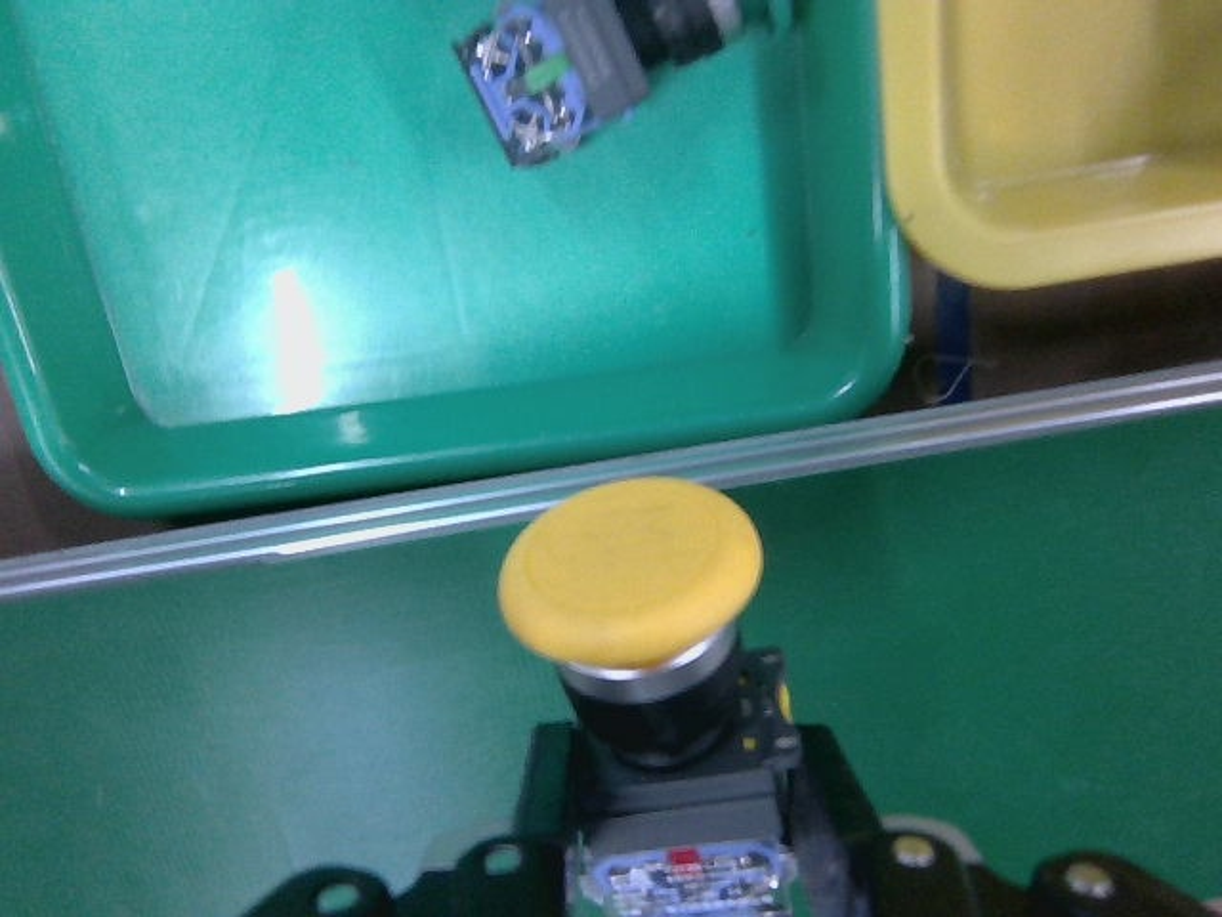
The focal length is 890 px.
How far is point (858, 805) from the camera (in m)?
0.12
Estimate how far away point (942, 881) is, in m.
0.10
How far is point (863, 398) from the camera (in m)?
0.25
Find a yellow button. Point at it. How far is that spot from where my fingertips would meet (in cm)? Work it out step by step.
Where the fingertips would meet: at (680, 778), depth ≈ 16.0 cm
Yellow button: at (638, 568), depth ≈ 13.0 cm
Forward = object depth − fingertip depth = 13.0 − 16.0 = -3.0 cm
Right of the fingertips ≈ -0.8 cm
Down from the fingertips ≈ -4.2 cm
Distance = √(forward² + right² + down²) = √((-3.0)² + (-0.8)² + (-4.2)²) = 5.2 cm
